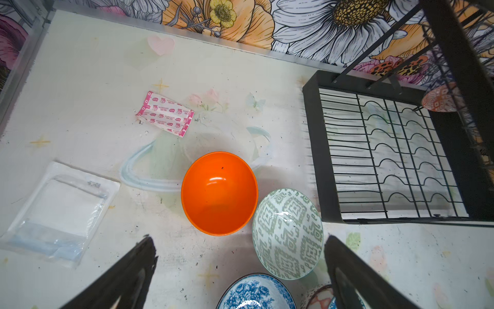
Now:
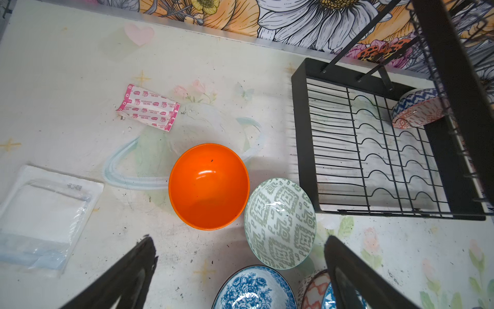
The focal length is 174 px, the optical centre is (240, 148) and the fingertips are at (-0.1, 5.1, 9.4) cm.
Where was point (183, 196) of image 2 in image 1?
[193, 200]
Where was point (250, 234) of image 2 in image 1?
[257, 242]
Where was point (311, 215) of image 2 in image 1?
[319, 227]
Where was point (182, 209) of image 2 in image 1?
[192, 213]
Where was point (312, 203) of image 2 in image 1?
[320, 216]
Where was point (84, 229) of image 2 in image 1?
[100, 224]
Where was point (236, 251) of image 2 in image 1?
[241, 258]
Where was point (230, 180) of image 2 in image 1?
[239, 188]
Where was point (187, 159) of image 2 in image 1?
[199, 165]
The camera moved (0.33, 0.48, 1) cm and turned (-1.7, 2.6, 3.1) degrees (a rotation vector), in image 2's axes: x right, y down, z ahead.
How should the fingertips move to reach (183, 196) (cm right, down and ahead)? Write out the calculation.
In image 1: (193, 200)
Lens distortion: small
With the camera's turn undone = (193, 200) rotated by (1.7, -2.6, -3.1) degrees = (188, 198)
Shift in x = 188 − 183 = 5 px, too small to triangulate
Depth by eye ≈ 25.5 cm
Right of the camera ≈ -8.4 cm
Down from the camera ≈ 6.5 cm
From the fingertips = (right, down, depth) − fingertips = (-8.4, 6.5, 25.5) − (-0.1, 5.1, 9.4) = (-8.3, 1.4, 16.1) cm
Would closing now pinch that exact spot? no
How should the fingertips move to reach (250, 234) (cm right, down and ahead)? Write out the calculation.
In image 1: (257, 242)
Lens distortion: small
With the camera's turn undone = (257, 242) rotated by (1.7, -2.6, -3.1) degrees = (254, 234)
Shift in x = 254 − 250 = 4 px, too small to triangulate
Depth by eye ≈ 28.1 cm
Right of the camera ≈ 1.7 cm
Down from the camera ≈ 13.0 cm
From the fingertips = (right, down, depth) − fingertips = (1.7, 13.0, 28.1) − (-0.1, 5.1, 9.4) = (1.8, 7.9, 18.7) cm
Would closing now pinch that exact spot? no
